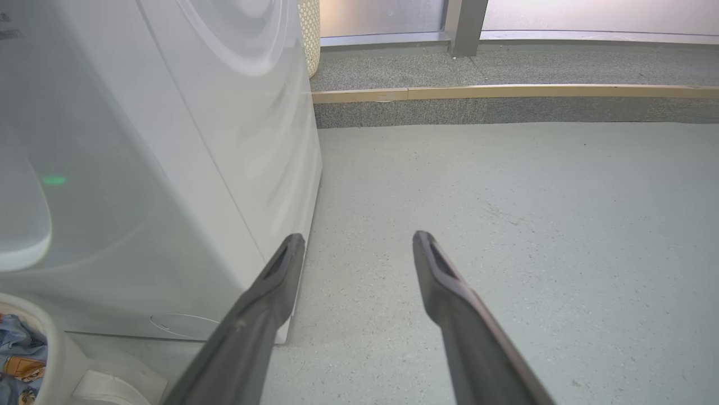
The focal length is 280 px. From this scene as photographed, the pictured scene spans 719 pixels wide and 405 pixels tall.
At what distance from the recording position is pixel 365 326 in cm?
45.2

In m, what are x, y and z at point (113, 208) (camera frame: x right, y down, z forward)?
(-0.165, 0.005, 0.184)

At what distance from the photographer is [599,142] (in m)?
0.78

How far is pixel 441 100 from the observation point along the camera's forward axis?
0.83 m

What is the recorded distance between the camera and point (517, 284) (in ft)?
1.62

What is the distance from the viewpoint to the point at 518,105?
822 millimetres

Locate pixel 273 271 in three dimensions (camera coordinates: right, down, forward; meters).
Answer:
(-0.026, 0.022, 0.087)

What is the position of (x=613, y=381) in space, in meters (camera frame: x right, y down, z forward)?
(0.375, 0.261, 0.376)

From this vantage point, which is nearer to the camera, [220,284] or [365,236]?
[220,284]

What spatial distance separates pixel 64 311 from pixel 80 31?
0.40 m

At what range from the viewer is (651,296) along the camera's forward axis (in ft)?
1.51

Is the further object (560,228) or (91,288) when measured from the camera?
(560,228)

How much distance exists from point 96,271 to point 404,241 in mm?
470

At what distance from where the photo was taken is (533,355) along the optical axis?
410 mm

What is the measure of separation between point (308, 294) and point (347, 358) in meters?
0.13

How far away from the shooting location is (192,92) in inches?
7.68

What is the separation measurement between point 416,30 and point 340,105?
0.48 metres

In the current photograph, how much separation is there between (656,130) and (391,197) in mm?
891

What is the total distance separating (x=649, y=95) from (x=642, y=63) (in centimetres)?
20.3

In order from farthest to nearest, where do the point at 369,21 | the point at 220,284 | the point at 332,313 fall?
the point at 369,21, the point at 332,313, the point at 220,284

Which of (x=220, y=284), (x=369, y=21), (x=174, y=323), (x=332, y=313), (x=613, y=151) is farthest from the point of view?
(x=369, y=21)

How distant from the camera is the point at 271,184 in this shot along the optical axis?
35.1 cm

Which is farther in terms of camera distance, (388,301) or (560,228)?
(560,228)
